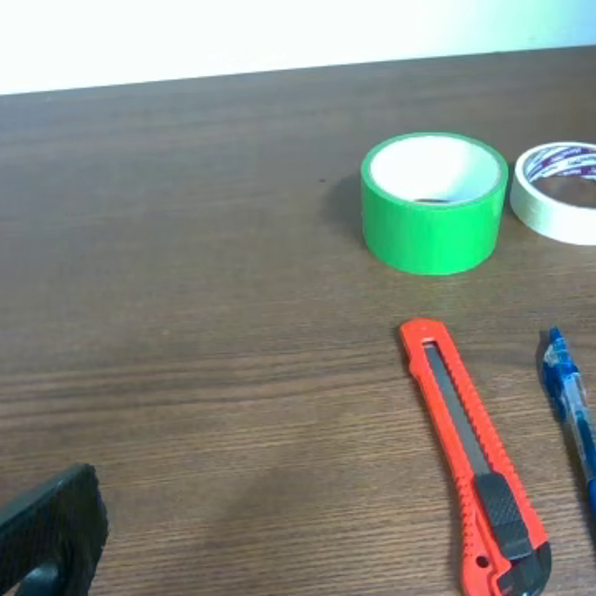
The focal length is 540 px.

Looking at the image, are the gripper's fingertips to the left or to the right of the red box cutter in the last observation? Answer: left
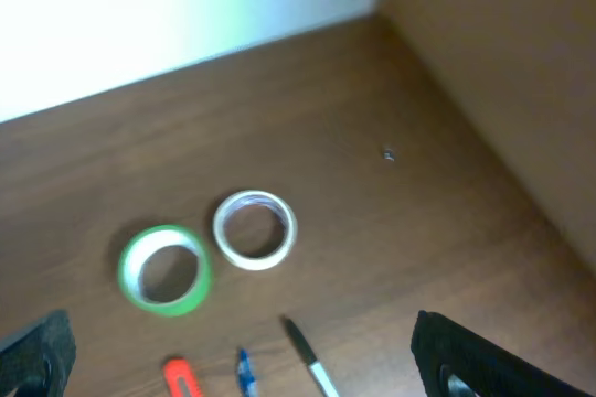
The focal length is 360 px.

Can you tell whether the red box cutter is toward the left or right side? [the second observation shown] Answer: left
